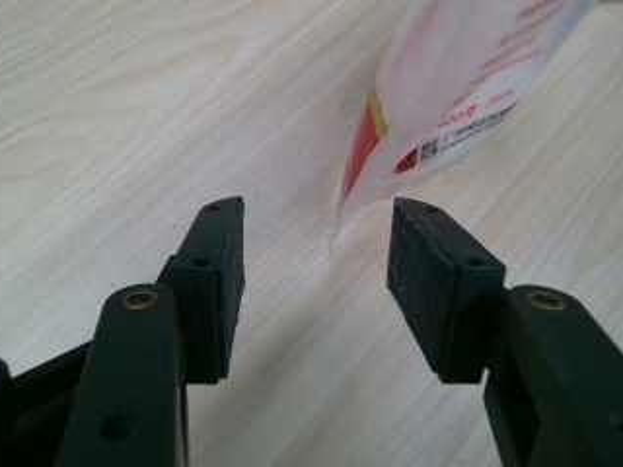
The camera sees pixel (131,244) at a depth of 145 mm.
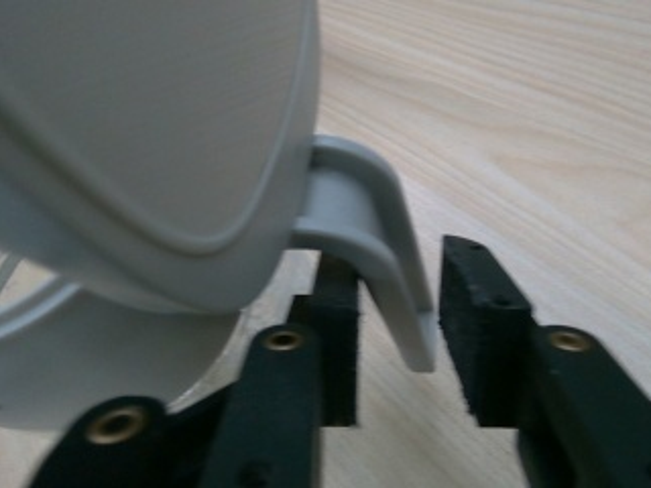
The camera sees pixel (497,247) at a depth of 162 mm.
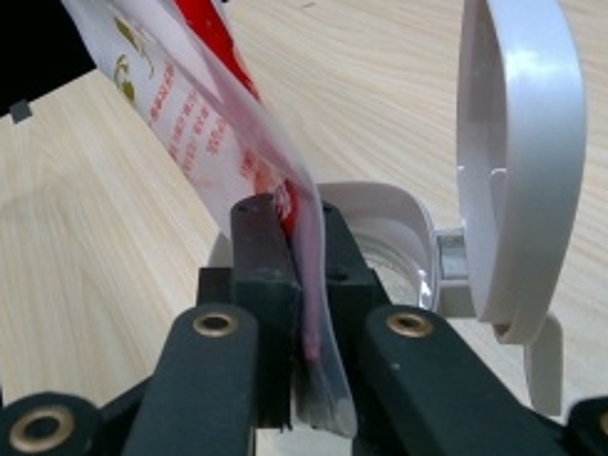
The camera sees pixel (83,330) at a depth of 311 mm.
